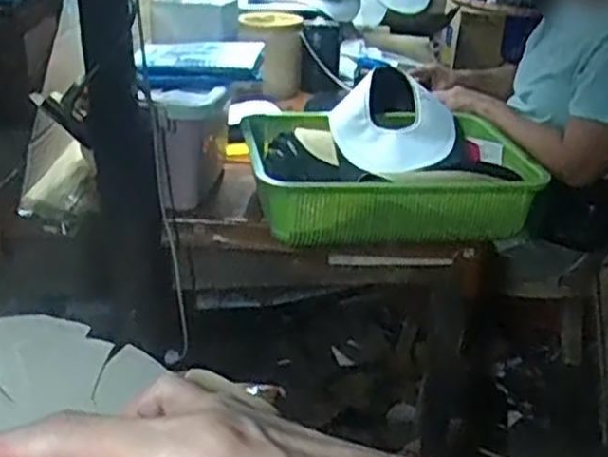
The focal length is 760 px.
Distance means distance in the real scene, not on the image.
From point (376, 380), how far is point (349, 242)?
35.20 inches

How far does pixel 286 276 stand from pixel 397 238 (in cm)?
18.9

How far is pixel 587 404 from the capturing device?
171.0cm

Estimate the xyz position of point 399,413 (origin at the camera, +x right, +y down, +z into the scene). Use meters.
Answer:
(0.198, 0.382, 1.589)

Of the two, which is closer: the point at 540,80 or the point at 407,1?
the point at 540,80

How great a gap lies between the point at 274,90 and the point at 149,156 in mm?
612

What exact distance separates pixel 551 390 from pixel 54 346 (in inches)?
57.42

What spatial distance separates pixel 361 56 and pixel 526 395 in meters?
0.855

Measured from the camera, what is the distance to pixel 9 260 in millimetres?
1126

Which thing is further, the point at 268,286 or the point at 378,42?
the point at 378,42

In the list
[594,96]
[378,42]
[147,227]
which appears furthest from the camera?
[378,42]

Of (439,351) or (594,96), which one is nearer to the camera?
(594,96)

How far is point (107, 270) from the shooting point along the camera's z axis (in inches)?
42.36

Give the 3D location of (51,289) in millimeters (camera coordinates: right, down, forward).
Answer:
(-372, 89, 1133)

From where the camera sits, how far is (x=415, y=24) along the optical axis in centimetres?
185.2

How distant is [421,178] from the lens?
97.6 centimetres

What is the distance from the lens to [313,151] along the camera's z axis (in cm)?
113.7

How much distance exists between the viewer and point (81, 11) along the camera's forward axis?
0.907 m

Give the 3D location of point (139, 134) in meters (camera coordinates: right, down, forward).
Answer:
(-0.214, -0.122, 0.993)

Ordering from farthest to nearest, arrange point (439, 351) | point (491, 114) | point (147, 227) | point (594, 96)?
point (439, 351), point (491, 114), point (594, 96), point (147, 227)

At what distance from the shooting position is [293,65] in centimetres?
157.5

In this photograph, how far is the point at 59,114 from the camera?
3.186 ft

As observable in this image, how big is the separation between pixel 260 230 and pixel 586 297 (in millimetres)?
745
